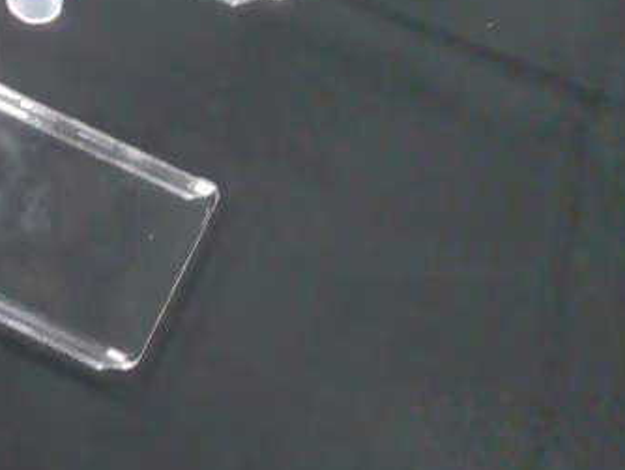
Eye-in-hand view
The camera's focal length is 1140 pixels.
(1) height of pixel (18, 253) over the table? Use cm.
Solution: approx. 0.0 centimetres
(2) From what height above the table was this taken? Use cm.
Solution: approx. 37.6 centimetres
